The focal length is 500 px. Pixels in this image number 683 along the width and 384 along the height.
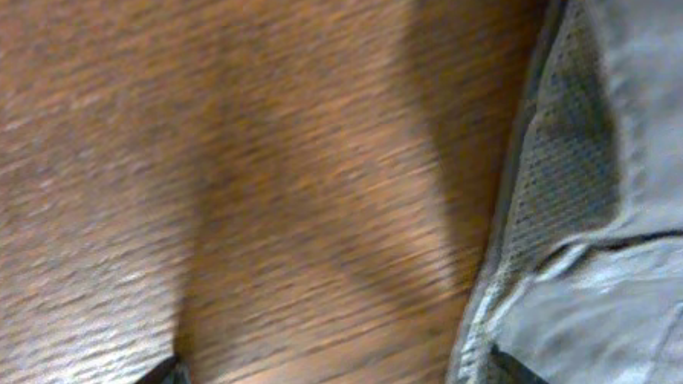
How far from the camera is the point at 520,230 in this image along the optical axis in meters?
0.093

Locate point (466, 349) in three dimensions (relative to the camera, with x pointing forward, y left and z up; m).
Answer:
(0.100, -0.026, -0.032)

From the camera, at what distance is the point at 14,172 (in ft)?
0.275

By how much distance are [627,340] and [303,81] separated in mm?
88

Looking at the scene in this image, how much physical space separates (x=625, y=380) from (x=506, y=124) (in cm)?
6.8

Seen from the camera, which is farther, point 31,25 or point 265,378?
point 265,378

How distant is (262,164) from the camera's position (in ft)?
0.284

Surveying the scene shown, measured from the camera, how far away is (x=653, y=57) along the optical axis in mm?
85

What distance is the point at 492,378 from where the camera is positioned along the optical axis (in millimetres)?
91

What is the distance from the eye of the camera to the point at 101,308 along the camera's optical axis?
9.2 centimetres

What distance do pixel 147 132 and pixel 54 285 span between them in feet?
0.113

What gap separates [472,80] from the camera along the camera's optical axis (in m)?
0.085

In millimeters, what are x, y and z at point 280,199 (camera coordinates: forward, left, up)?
(89, 11, -1)

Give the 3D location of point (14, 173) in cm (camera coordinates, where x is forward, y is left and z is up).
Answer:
(8.4, 5.6, 0.3)

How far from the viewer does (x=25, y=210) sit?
8.6 cm

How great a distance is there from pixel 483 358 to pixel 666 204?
46mm

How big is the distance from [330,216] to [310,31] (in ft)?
0.105

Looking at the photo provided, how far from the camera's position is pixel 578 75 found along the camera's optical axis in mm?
85
